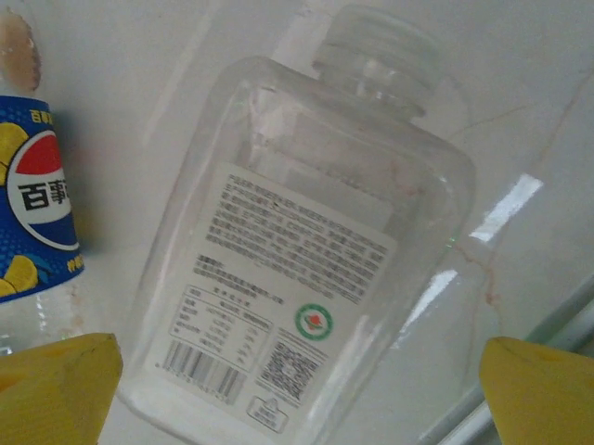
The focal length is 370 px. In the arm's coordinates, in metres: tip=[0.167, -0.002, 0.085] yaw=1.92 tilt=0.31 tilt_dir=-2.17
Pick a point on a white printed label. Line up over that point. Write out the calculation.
White printed label: at (279, 273)
Spot straight below the gripper: (313, 312)
Offset right in the image ≈ -0.010 m
Offset up in the image ≈ 0.012 m
Image right, in the arm's axes = (cos(yaw), sin(yaw)) = (cos(1.92), sin(1.92)) = (-0.342, 0.940)
Image up, in the arm's axes = (-sin(yaw), cos(yaw)) = (-0.940, -0.342)
Move = offset right × image right + offset up × image up = -0.010 × (-0.342, 0.940) + 0.012 × (-0.940, -0.342) = (-0.008, -0.014) m
Target = tip + move = (0.167, -0.002) + (-0.008, -0.014) = (0.159, -0.016) m
Length of the move = √((-0.008)² + (-0.014)²) = 0.016 m
Lined up to begin with (within 0.02 m)? 0.016 < 0.02, so yes
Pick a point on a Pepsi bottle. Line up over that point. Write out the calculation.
Pepsi bottle: at (40, 255)
Spot straight below the gripper: (313, 312)
Offset right in the image ≈ -0.110 m
Offset up in the image ≈ 0.009 m
Image right, in the arm's axes = (cos(yaw), sin(yaw)) = (cos(1.92), sin(1.92)) = (-0.342, 0.940)
Image up, in the arm's axes = (-sin(yaw), cos(yaw)) = (-0.940, -0.342)
Move = offset right × image right + offset up × image up = -0.110 × (-0.342, 0.940) + 0.009 × (-0.940, -0.342) = (0.029, -0.106) m
Target = tip + move = (0.167, -0.002) + (0.029, -0.106) = (0.196, -0.108) m
Length of the move = √(0.029² + (-0.106)²) = 0.110 m
Lined up to begin with (within 0.02 m)? 0.110 ≥ 0.02, so no
